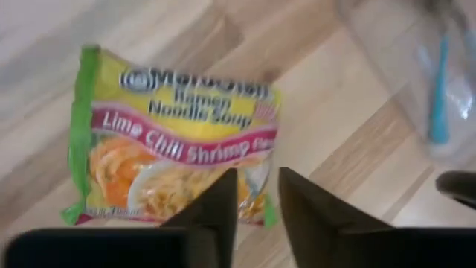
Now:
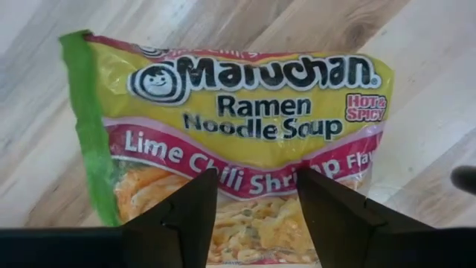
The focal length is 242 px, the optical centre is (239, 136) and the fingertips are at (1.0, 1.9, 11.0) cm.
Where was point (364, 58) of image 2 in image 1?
[266, 83]
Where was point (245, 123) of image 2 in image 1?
[188, 108]
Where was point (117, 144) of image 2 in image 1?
[97, 121]
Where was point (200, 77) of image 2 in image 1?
[164, 77]
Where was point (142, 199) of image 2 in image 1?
[109, 160]
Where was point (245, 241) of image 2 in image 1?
[182, 200]
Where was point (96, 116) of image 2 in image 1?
[88, 99]
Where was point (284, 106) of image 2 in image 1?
[214, 100]
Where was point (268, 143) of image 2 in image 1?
[201, 123]
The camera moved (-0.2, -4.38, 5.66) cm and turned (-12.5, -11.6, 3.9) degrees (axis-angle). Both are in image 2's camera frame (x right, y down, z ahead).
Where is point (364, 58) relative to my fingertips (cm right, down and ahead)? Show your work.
Match in image 1: (266, 83)
Lens distortion: small
With the camera's turn undone = (266, 83) rotated by (12.5, 11.6, -3.9) degrees = (316, 16)
Shift in x = 316 - 364 = -48 px
Pixels from centre = 316 - 239 = 77 px
Depth = (focal length · move right - pixels from centre · move ahead) / shift = (242 · (-0.2) - 77 · 5.66) / (-48) = (-48.4 - 435.82) / (-48) = -484.22 / (-48) = 10.1 cm
Right of the camera = (x - centre x) · depth / focal length = (364 - 239) · 10.1 / 242 = 5.2 cm
Down from the camera = (y - centre y) · depth / focal length = (58 - 136) · 10.1 / 242 = -3.3 cm
Offset = (right, down, depth) - fingertips = (5.2, -3.3, 10.1) - (1.0, 1.9, 11.0) = (4.2, -5.2, -0.9) cm
Between the fingers? no
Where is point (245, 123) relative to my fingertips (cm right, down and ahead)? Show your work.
Match in image 1: (188, 108)
Lens distortion: small
With the camera's turn undone = (188, 108) rotated by (12.5, 11.6, -3.9) degrees = (233, 55)
Shift in y = 55 - 123 = -68 px
Pixels from centre = 55 - 136 = -81 px
Depth = (focal length · move down - pixels from centre · move ahead) / shift = (242 · (-4.38) - (-81) · 5.66) / (-68) = (-1059.96 - (-458.46)) / (-68) = -601.5 / (-68) = 8.8 cm
Right of the camera = (x - centre x) · depth / focal length = (245 - 239) · 8.8 / 242 = 0.2 cm
Down from the camera = (y - centre y) · depth / focal length = (123 - 136) · 8.8 / 242 = -0.5 cm
Offset = (right, down, depth) - fingertips = (0.2, -0.5, 8.8) - (1.0, 1.9, 11.0) = (-0.8, -2.4, -2.2) cm
Between the fingers? no
